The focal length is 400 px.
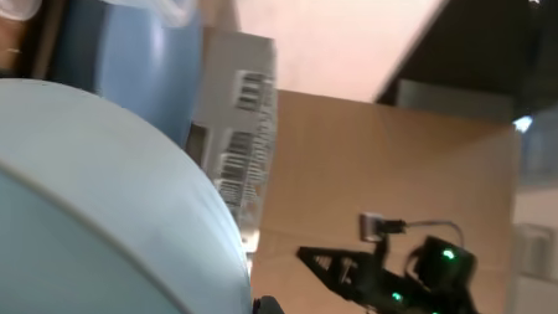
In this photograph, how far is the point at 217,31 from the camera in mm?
641

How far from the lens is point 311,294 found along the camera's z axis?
1.110 metres

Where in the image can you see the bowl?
(6, 222)

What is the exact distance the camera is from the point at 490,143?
1.147m

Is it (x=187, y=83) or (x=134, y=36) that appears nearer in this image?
(x=134, y=36)

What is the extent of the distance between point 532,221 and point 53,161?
2848mm

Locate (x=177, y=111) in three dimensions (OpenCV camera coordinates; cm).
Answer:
(-10.4, -4.7, 40.6)

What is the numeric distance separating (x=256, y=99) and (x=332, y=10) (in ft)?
0.884

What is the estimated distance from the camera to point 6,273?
11.9cm

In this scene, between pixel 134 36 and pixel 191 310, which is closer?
pixel 191 310

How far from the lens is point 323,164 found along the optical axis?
1.154 m

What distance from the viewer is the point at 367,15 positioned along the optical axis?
2.511ft

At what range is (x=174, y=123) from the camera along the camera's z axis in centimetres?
40.2

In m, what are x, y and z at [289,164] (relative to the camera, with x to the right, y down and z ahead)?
(0.027, 0.022, 1.157)

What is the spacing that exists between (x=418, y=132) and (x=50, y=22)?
3.494ft

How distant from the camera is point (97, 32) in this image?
223 millimetres

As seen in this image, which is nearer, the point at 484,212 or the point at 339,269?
the point at 339,269

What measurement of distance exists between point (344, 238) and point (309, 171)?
20.8 cm
